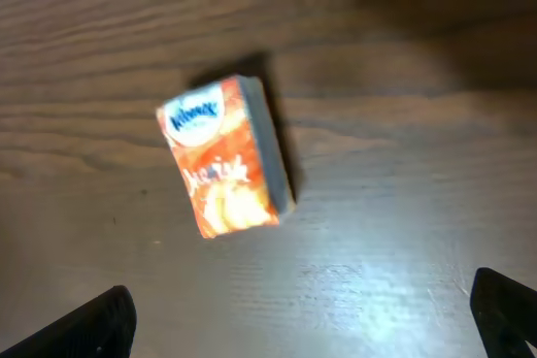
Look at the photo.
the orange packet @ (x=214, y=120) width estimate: 5.0 centimeters
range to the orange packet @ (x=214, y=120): 15.8 centimeters
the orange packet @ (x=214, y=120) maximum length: 7.1 centimeters
